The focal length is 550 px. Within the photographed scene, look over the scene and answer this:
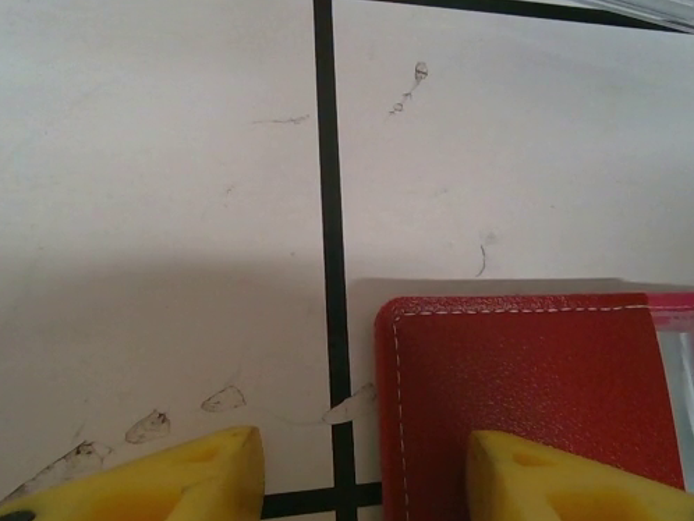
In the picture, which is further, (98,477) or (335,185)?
(335,185)

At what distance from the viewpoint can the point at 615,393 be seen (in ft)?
0.343

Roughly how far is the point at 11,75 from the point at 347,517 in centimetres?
9.8

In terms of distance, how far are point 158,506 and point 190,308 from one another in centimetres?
3.5

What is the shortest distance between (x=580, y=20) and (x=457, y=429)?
0.320 ft

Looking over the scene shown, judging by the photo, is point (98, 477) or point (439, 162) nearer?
point (98, 477)

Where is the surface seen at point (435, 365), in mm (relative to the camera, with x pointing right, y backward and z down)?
(16, -98, 19)

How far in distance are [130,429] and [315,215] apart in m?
0.049

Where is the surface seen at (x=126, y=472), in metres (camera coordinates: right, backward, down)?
(-0.030, -0.075, 0.029)

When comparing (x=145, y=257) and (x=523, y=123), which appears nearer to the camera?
(x=145, y=257)

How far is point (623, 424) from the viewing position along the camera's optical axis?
4.09 inches

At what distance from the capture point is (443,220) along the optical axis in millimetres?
111

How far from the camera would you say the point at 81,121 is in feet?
0.322

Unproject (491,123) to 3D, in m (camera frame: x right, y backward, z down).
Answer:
(0.031, -0.117, -0.029)

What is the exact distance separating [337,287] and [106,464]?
49 millimetres

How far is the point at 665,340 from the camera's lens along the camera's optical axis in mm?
118

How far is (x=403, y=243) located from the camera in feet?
0.355

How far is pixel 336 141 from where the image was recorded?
0.356ft

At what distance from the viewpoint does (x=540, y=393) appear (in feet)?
0.332

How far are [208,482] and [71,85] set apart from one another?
7.3 cm

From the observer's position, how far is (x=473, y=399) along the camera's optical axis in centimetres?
9.8

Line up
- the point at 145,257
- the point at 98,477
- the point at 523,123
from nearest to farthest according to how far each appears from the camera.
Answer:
1. the point at 98,477
2. the point at 145,257
3. the point at 523,123

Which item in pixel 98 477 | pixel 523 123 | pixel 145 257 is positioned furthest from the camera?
pixel 523 123
